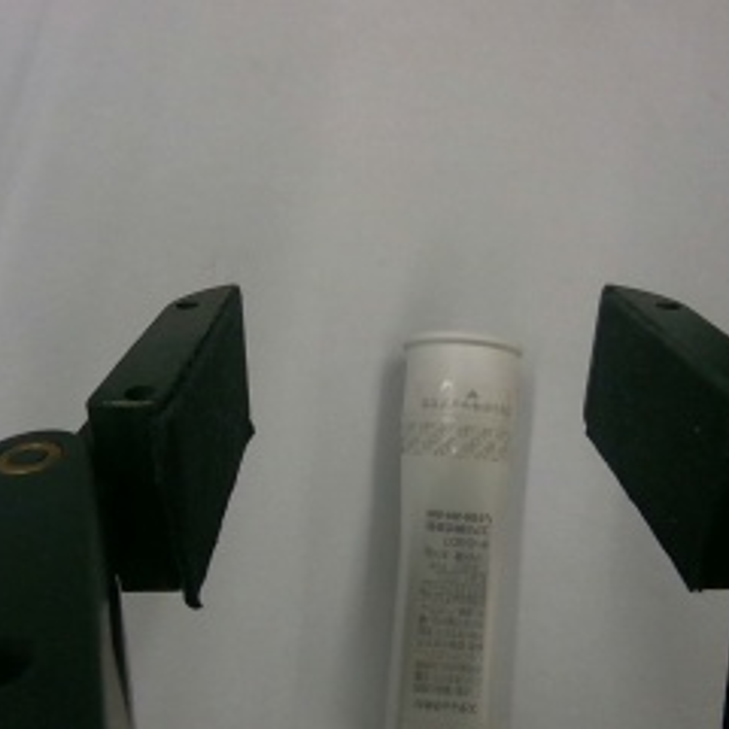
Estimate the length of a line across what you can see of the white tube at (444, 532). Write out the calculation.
Actual size ~ 2.1 cm
Endpoints: (401, 529), (501, 536)
Size in the image = sqrt((501 - 401)**2 + (536 - 529)**2) = 100 px
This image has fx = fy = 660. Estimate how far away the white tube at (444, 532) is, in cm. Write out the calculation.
Distance = focal length * actual size / size in the image = 660 * 2.1 / 100 = 13.9 cm
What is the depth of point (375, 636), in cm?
14.9
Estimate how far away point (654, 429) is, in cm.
9.0
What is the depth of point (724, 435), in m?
0.075
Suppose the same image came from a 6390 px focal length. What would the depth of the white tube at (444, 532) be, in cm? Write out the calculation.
Distance = focal length * actual size / size in the image = 6390 * 2.1 / 100 = 134.2 cm
